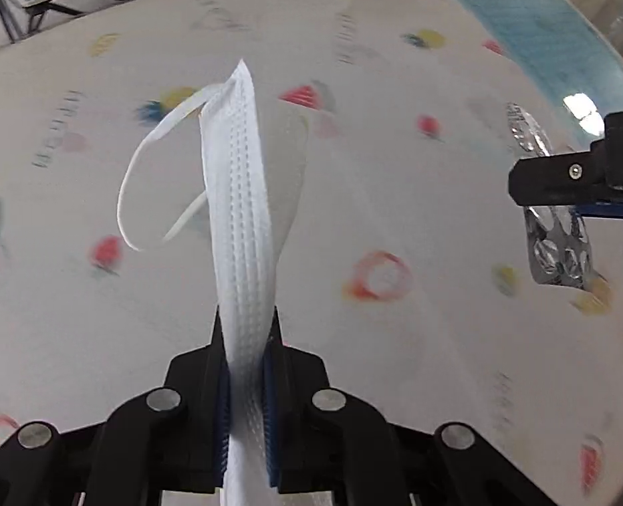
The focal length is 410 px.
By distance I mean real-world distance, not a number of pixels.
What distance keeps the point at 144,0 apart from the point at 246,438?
15.97 inches

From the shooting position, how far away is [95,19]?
0.312m

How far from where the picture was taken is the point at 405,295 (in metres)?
0.273

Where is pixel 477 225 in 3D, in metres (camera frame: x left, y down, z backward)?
(-0.132, -0.020, -0.308)

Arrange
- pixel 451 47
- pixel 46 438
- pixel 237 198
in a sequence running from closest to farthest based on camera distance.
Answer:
pixel 46 438 → pixel 237 198 → pixel 451 47

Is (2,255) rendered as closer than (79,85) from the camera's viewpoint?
Yes

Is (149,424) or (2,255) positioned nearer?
(149,424)

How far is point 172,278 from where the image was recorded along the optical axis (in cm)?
24.5

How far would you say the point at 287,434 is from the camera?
0.249ft

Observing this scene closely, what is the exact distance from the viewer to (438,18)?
1.344 ft

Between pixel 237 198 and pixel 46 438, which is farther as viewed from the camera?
pixel 237 198

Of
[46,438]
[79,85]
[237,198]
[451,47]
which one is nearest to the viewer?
[46,438]

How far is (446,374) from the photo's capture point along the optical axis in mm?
259

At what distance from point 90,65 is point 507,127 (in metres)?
0.390

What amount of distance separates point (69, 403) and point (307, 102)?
27.7 cm

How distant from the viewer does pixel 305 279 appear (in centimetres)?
26.3

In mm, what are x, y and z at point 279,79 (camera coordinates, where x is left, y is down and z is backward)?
(23, -142, -319)

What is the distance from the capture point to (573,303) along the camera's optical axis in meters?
0.305

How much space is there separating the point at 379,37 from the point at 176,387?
0.388m

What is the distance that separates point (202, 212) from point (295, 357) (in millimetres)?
188

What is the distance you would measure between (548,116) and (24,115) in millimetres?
517

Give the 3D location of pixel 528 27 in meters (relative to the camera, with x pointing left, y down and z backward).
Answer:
(-0.326, -0.310, -0.470)

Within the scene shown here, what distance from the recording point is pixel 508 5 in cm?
48.2
